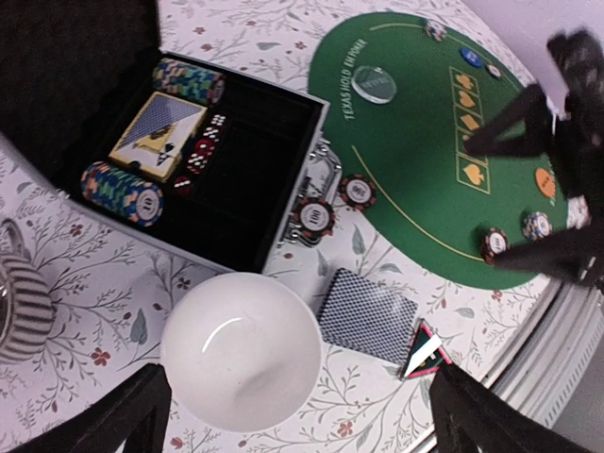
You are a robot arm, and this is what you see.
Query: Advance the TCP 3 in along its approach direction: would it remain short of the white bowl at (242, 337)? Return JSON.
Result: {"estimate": true}
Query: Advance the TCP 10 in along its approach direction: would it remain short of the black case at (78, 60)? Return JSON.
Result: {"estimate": false}
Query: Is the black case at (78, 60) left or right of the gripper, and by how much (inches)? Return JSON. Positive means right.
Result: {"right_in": -7.2}
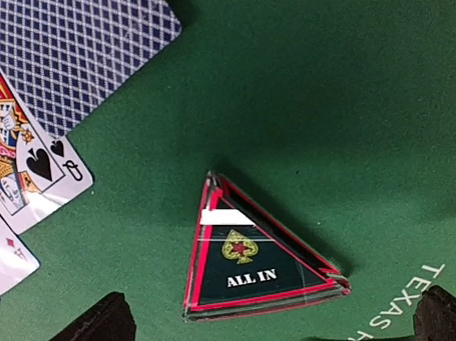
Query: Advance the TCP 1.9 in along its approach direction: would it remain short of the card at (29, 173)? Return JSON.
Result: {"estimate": false}
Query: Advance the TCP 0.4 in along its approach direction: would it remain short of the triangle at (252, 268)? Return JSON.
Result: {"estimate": true}
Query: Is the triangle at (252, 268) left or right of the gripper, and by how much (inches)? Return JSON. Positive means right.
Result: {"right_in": -0.3}
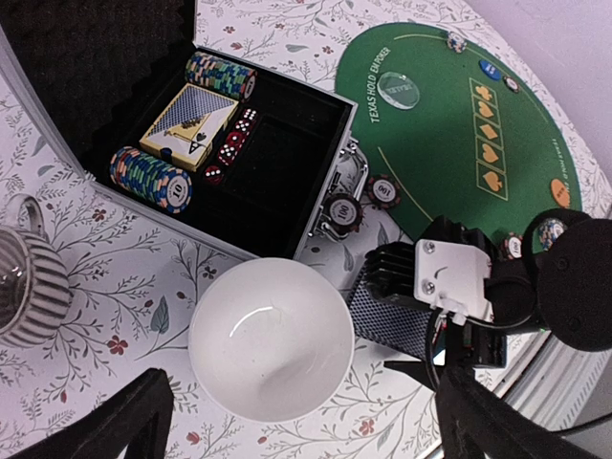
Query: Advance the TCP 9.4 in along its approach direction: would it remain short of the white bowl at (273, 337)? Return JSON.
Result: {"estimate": false}
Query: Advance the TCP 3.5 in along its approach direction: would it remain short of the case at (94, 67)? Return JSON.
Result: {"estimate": true}
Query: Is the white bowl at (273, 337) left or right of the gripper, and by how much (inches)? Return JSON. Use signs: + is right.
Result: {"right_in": -1.0}
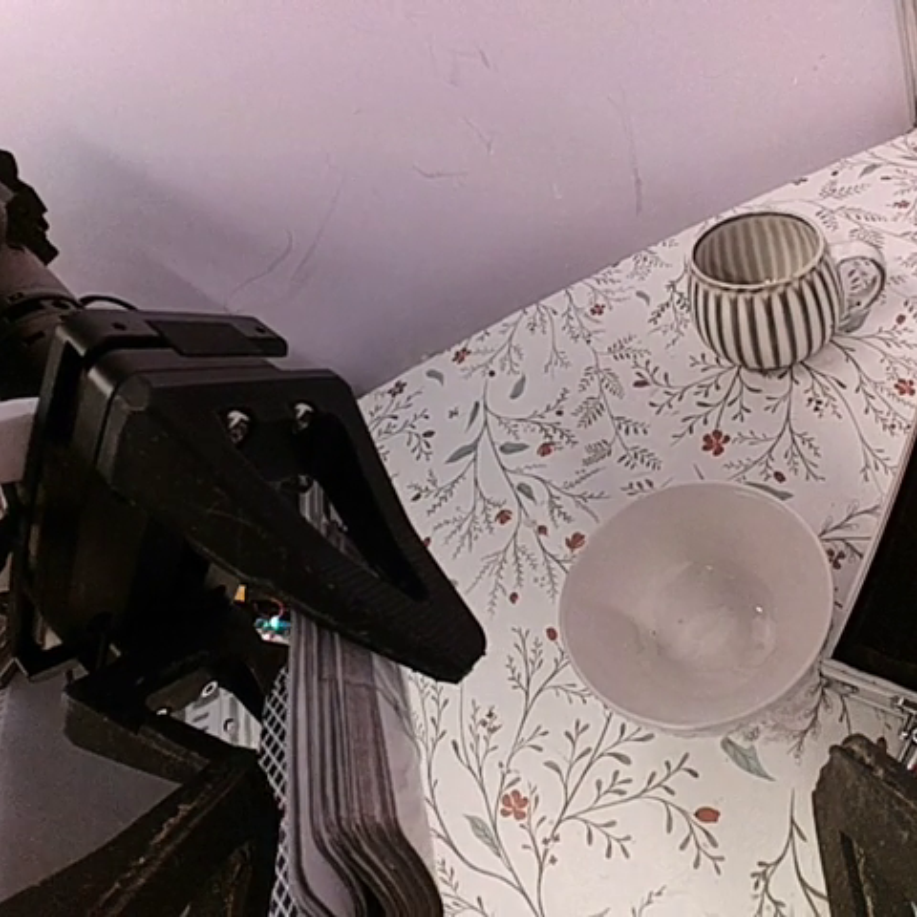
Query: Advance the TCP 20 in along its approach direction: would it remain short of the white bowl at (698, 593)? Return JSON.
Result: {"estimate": false}
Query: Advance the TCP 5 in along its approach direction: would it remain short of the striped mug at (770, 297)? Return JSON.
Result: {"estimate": true}
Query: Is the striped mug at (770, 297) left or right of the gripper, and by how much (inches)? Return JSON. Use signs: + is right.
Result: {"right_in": 5.2}
